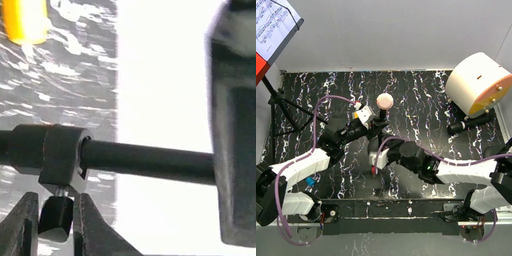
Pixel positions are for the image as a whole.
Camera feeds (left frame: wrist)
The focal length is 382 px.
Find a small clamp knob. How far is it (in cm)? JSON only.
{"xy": [55, 219], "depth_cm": 13.9}
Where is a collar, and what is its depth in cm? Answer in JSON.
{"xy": [53, 155], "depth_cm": 14.8}
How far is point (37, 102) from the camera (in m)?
0.40
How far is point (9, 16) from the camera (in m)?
0.34
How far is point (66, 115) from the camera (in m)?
0.47
